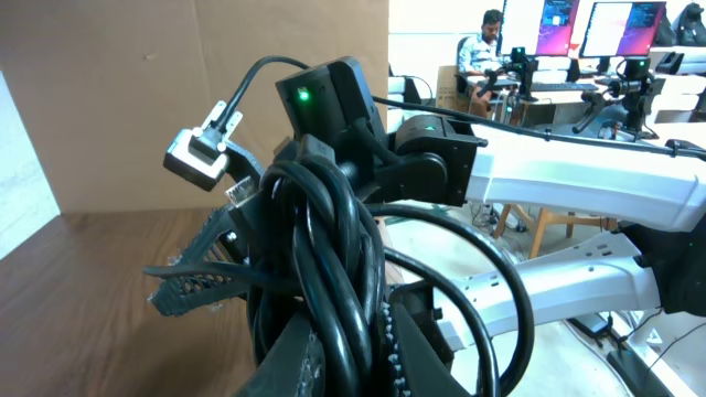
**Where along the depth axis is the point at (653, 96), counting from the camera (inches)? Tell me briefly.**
The point at (653, 96) appears at a camera distance of 52.9in.

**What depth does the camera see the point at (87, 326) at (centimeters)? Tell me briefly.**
The camera is separated from the point at (87, 326) by 57.6cm.

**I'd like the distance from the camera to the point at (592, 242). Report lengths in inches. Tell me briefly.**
Relative to the camera, the point at (592, 242) sits at a depth of 14.0in.

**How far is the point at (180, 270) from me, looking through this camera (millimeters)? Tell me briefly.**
The camera sees the point at (180, 270) at a depth of 240mm.

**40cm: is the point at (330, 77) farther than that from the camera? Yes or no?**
No

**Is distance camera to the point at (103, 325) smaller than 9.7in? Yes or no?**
No

